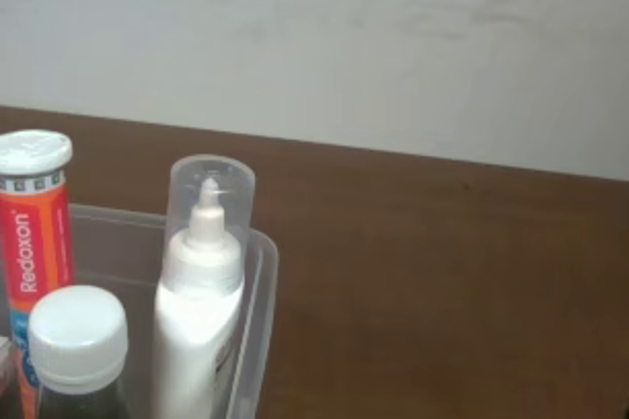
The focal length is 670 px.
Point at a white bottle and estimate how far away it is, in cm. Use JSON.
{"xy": [198, 296], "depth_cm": 24.1}
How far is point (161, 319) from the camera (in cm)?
23.7
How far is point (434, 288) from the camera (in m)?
0.436
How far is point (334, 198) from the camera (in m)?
0.538
